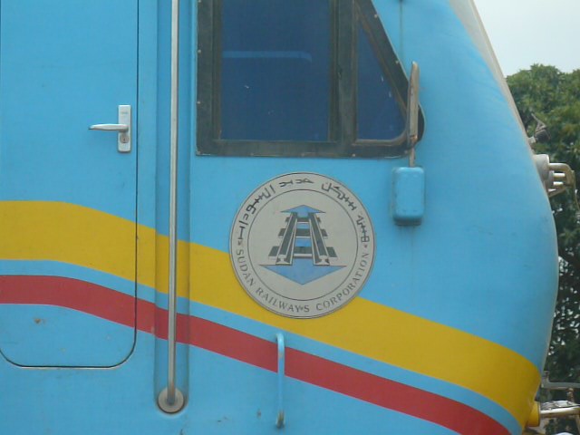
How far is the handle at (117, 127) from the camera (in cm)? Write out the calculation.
Opposite edges: (121, 104), (121, 153)
Real size ≈ 19.0 cm
Size in pixels = 153 − 104 = 49 px
Focal length ≈ 3350 px
Distance from the camera = focal length × real size / size in pixels = 3350 × 19.0 / 49 = 1299.0 cm
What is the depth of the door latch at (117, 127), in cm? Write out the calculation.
Opposite edges: (120, 104), (120, 153)
Real size ≈ 19.0 cm
Size in pixels = 153 − 104 = 49 px
Distance from the camera = focal length × real size / size in pixels = 3350 × 19.0 / 49 = 1299.0 cm
